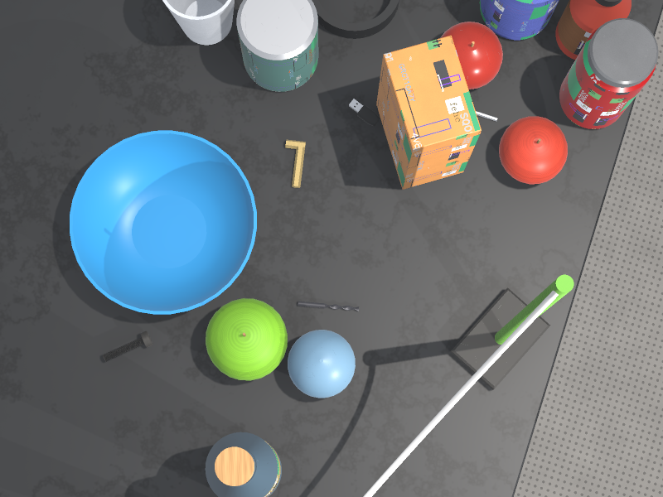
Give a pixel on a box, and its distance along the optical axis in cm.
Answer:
(427, 112), 119.7 cm

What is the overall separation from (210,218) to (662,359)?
1.162 metres

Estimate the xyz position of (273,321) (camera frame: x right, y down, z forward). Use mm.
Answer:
(-53, 67, 1270)

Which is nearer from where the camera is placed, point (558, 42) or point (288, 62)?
point (288, 62)

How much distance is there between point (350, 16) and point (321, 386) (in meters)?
0.373

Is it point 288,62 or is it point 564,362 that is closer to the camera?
point 288,62

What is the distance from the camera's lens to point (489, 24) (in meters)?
1.366

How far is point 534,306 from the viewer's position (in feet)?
3.504

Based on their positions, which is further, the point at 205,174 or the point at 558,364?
the point at 558,364

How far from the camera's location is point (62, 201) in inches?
53.07

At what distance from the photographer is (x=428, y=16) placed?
54.39 inches

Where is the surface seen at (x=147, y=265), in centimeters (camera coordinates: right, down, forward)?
(-17.6, 1.6, 133.3)

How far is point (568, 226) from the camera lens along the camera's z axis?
134.6cm

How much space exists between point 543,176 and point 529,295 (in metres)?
0.115

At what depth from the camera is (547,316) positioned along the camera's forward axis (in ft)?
4.369

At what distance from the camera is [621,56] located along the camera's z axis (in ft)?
3.993

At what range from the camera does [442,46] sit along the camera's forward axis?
1207 millimetres

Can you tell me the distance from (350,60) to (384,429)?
0.361 metres
